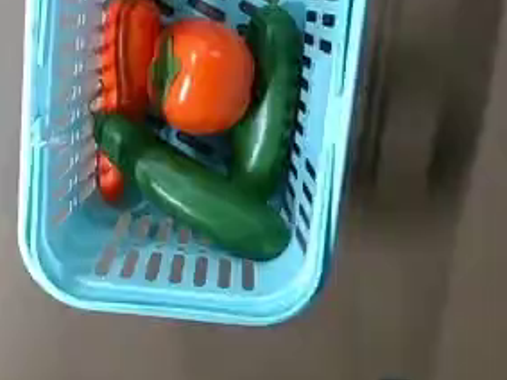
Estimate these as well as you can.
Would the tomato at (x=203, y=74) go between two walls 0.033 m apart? no
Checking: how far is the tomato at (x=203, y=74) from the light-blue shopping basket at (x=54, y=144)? about 0.111 m
